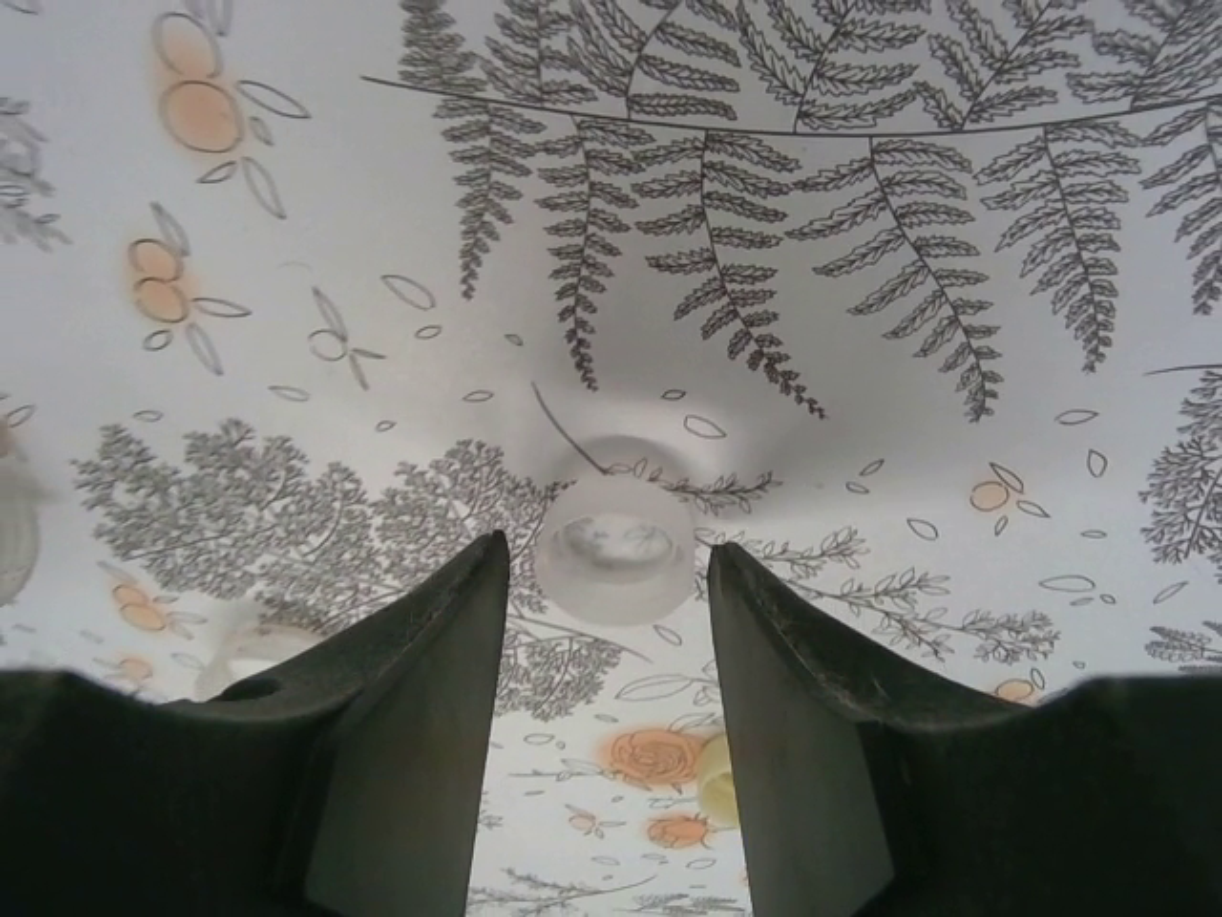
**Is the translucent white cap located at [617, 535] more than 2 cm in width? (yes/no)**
yes

